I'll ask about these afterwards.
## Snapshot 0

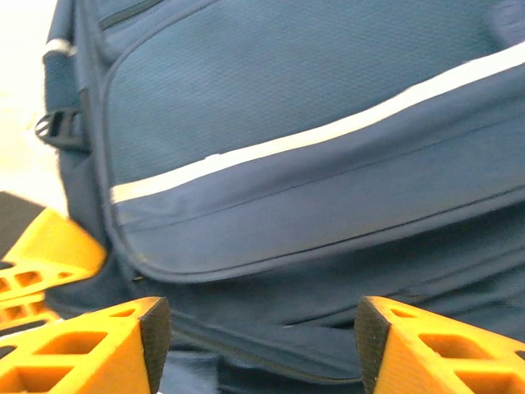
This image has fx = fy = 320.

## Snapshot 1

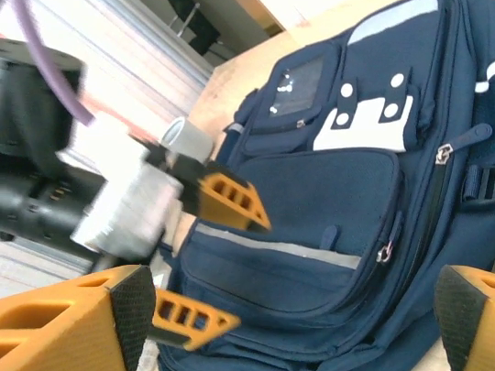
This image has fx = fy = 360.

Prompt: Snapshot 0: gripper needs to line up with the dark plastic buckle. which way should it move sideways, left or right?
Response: Left

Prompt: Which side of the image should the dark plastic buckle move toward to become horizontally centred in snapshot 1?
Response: Left

